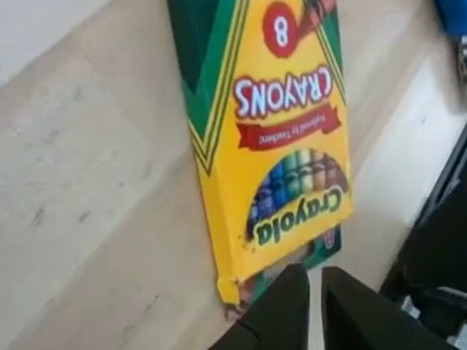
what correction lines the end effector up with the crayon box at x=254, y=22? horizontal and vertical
1.6 cm left, then 5.9 cm up
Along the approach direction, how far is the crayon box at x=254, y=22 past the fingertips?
6.2 cm
